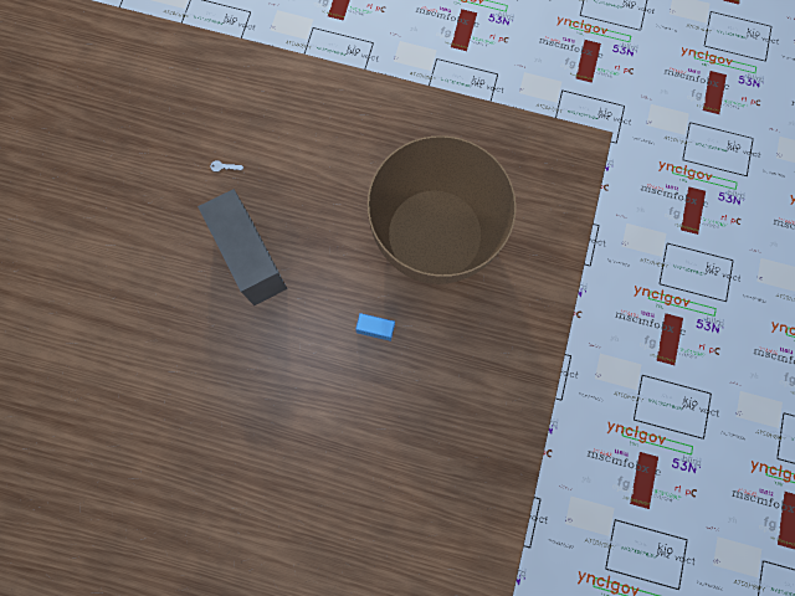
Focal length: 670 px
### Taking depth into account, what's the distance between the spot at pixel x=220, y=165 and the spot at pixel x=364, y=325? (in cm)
Approx. 34.4 cm

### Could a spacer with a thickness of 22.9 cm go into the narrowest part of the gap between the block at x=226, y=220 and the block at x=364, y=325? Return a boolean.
False

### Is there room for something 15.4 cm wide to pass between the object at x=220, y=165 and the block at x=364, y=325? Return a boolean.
True

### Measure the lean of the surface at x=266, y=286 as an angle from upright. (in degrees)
Approx. 1 deg

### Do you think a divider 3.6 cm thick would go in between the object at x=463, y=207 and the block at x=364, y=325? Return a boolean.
True

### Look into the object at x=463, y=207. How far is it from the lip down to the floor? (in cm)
Approx. 12.7 cm

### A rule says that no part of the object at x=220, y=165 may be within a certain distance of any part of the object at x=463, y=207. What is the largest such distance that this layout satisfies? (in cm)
Approx. 22.9 cm

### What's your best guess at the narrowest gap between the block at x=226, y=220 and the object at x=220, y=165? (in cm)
Approx. 6.9 cm

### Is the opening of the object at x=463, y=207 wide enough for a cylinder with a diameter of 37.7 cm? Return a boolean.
False

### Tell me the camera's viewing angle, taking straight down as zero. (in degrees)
Approx. 13 deg

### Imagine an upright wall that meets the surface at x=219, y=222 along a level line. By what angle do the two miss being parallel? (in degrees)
Approx. 90 deg

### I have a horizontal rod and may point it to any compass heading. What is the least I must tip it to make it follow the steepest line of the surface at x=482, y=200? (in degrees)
Approx. 71 deg

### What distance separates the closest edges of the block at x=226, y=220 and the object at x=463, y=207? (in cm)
Approx. 13.9 cm

